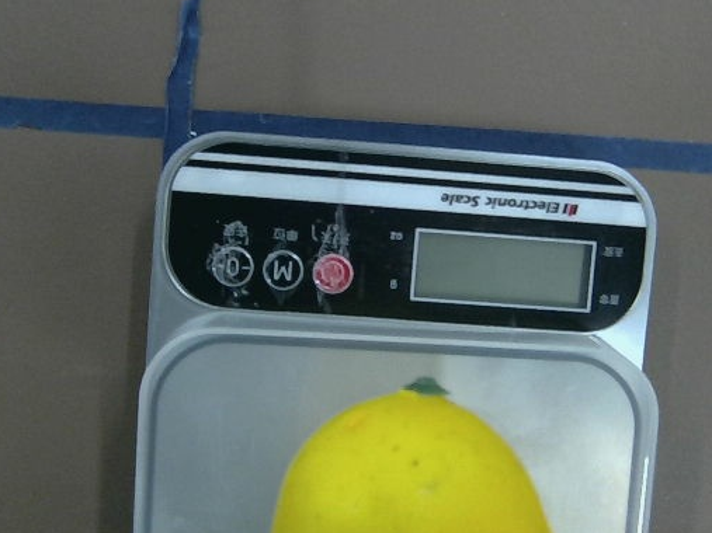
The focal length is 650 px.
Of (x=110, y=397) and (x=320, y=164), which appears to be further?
(x=110, y=397)

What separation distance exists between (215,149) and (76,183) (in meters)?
0.050

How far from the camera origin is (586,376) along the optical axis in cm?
17.5

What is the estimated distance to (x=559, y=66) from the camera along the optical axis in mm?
201

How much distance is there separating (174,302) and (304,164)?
5.2 centimetres

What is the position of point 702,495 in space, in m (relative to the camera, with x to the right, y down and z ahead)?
(0.114, 0.076, 0.214)

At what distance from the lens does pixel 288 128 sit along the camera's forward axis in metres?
0.199

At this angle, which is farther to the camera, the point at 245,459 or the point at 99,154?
the point at 99,154

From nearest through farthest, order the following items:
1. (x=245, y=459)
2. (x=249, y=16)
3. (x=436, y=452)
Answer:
(x=436, y=452), (x=245, y=459), (x=249, y=16)

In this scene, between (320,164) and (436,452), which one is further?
(320,164)

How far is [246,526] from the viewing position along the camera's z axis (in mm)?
174

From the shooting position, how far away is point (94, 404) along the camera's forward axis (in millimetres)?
205

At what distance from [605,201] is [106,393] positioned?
6.33 inches

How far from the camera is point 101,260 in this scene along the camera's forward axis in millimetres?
202

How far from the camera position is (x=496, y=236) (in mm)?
184

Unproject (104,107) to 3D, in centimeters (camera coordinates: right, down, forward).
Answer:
(-7.6, -4.8, 19.8)

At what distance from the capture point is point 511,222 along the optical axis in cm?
18.4

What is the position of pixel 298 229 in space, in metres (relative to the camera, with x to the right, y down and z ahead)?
(-0.016, -0.010, 0.181)

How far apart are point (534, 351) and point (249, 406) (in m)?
0.076

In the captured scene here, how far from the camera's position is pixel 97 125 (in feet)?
0.650

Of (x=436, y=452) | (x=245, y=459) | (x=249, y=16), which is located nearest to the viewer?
(x=436, y=452)

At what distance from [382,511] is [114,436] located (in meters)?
0.103
